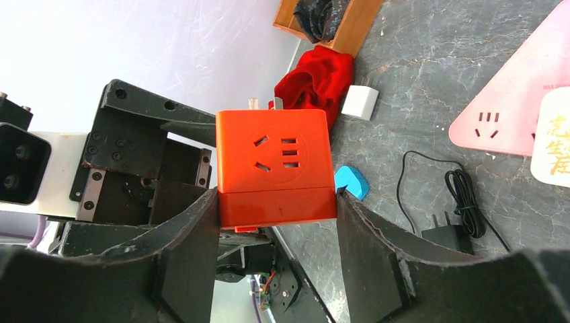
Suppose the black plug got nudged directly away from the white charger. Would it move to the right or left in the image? Right
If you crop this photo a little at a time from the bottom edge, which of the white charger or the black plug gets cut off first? The black plug
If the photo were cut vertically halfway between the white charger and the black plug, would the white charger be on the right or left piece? Left
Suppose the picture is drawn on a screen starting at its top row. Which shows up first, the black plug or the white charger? The white charger
